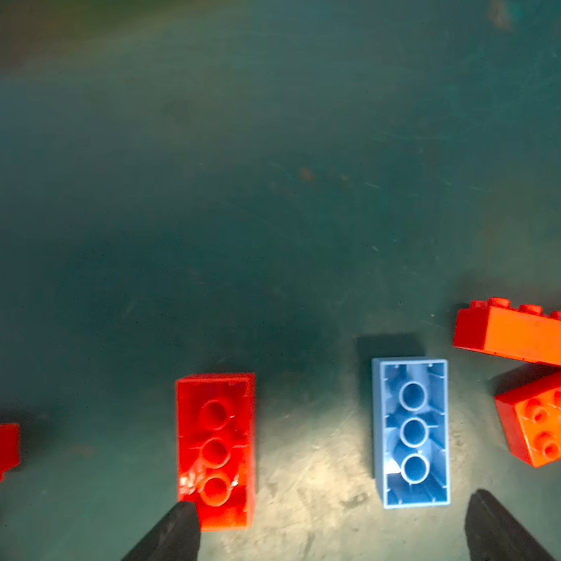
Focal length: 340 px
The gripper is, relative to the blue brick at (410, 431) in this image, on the left.
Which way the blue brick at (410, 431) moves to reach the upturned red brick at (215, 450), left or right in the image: left.
